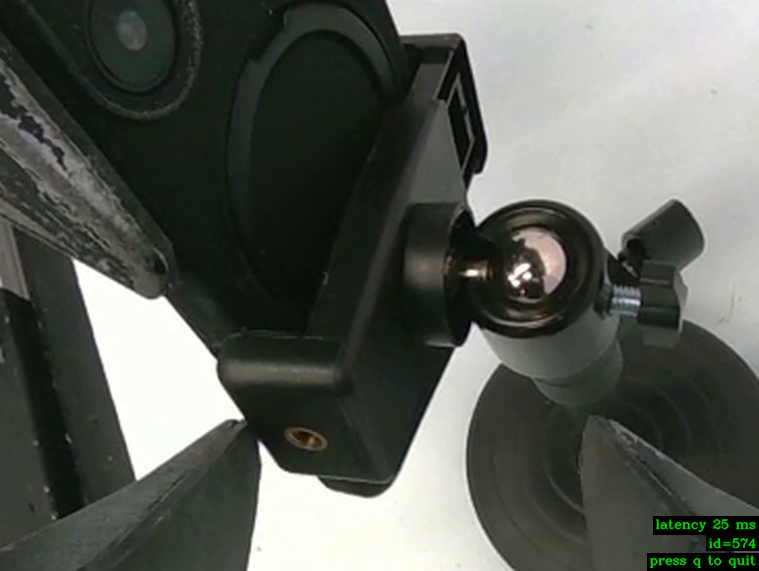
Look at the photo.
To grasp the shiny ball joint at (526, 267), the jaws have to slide right.
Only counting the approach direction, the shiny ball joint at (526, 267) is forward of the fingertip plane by 22mm.
